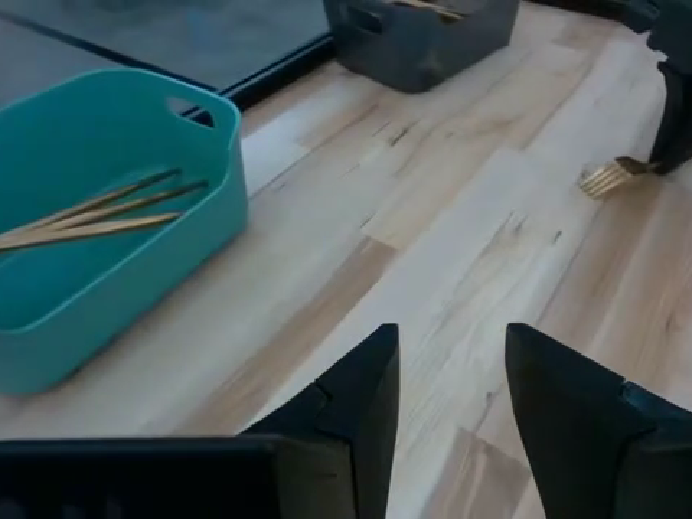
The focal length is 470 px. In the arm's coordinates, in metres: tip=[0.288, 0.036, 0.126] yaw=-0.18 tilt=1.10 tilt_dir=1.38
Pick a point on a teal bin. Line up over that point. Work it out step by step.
Teal bin: pixel (42, 302)
Spot straight below the gripper: (427, 514)
Gap right in the image ≈ -0.236 m
Gap up in the image ≈ 0.116 m
Image right, in the arm's axes = (cos(yaw), sin(yaw)) = (cos(-0.18), sin(-0.18)) = (0.984, -0.179)
Image up, in the arm's axes = (-sin(yaw), cos(yaw)) = (0.179, 0.984)
Move = gap right × image right + gap up × image up = -0.236 × (0.984, -0.179) + 0.116 × (0.179, 0.984) = (-0.211, 0.156) m
New position = tip + move = (0.288, 0.036) + (-0.211, 0.156) = (0.077, 0.192) m
Length of the move = √((-0.211)² + 0.156²) = 0.262 m
Lined up before moving (within 0.02 m)? 0.262 ≥ 0.02, so no
